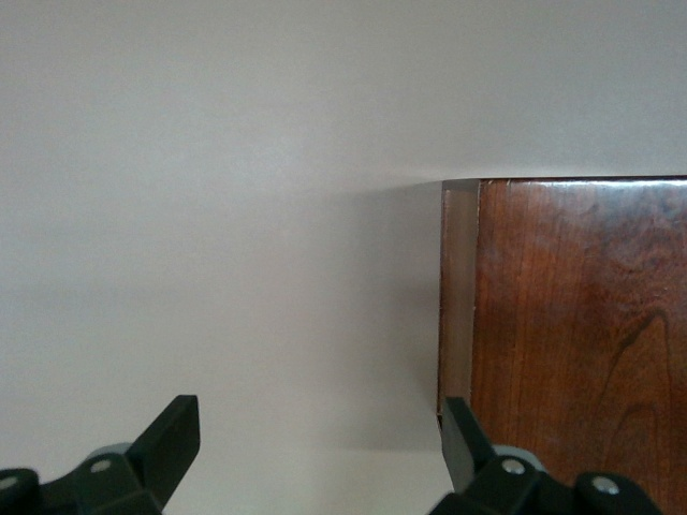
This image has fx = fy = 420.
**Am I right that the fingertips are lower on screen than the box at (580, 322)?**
yes

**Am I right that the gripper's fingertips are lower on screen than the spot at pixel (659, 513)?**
no

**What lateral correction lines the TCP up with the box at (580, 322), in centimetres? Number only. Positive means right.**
+21.6

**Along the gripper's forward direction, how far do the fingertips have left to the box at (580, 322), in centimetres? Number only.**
20.1

